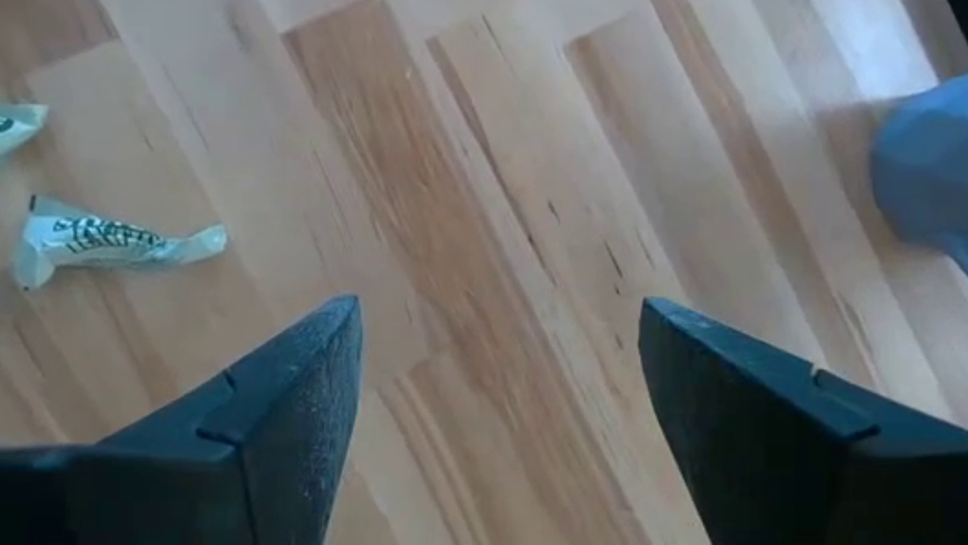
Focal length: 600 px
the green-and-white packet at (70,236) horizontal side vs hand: Left.
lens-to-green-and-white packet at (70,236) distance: 6.5 inches.
